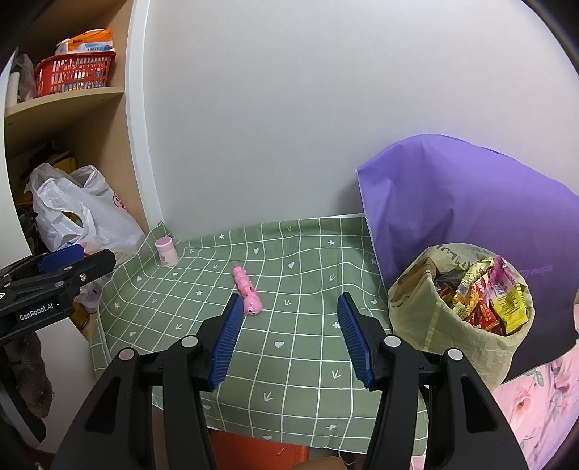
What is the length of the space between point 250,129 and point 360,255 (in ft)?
1.174

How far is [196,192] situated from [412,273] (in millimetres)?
522

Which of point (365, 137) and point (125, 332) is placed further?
point (365, 137)

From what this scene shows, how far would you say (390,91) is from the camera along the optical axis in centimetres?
35.6

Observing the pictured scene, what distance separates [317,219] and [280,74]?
0.333m

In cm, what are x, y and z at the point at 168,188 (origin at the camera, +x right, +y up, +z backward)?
(-33.3, 15.2, -53.8)

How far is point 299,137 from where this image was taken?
44.1cm

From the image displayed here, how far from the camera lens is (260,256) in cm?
53.6

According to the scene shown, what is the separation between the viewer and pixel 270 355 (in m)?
0.318

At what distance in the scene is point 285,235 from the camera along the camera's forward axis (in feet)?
1.727

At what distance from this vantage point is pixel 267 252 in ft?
1.751

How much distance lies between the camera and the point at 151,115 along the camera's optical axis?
1.409 ft

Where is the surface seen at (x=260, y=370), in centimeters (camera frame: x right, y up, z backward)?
(-4.4, -18.9, -29.5)

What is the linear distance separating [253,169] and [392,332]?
0.439m

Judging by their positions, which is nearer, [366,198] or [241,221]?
[366,198]

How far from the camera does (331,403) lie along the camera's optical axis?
0.243 m

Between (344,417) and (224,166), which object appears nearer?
(344,417)

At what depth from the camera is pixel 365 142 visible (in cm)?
42.5

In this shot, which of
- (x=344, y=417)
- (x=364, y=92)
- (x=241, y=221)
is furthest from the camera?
(x=241, y=221)

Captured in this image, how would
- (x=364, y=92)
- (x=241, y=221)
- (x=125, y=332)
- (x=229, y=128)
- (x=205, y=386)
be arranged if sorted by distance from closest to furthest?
(x=205, y=386)
(x=125, y=332)
(x=364, y=92)
(x=229, y=128)
(x=241, y=221)

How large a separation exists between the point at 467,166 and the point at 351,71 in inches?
12.12

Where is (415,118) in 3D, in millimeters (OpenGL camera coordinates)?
(272, 272, -375)

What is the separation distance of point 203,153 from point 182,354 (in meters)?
0.516
